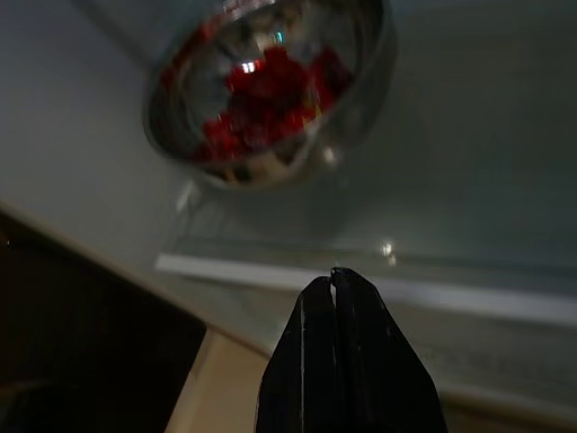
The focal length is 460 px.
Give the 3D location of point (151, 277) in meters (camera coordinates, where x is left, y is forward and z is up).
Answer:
(0.108, 0.361, -0.048)

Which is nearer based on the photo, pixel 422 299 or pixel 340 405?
pixel 340 405

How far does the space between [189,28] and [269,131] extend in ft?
0.357

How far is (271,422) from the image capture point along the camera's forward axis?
0.068 m

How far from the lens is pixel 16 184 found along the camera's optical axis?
27.7 centimetres

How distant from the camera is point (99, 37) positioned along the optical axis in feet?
1.020

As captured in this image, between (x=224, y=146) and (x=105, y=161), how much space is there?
0.085 metres

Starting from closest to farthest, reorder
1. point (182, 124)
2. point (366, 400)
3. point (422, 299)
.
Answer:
point (366, 400) → point (422, 299) → point (182, 124)

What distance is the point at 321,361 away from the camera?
0.076 metres

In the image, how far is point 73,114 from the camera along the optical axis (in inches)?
11.84

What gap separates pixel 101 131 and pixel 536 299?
0.287 meters

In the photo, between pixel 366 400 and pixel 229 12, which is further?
pixel 229 12

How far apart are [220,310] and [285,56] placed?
0.226 meters

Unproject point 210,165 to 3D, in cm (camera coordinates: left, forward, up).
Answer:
(4.5, 26.1, 2.9)

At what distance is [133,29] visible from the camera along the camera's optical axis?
331 millimetres

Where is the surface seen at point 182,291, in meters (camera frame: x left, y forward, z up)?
(0.087, 0.375, -0.061)

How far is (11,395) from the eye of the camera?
0.410 metres

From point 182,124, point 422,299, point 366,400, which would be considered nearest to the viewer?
point 366,400

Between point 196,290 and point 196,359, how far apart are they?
319 mm

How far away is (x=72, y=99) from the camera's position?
0.299 m

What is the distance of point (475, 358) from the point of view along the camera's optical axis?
38.3 centimetres

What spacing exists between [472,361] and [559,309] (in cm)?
19.9

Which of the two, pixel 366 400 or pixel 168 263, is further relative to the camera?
pixel 168 263
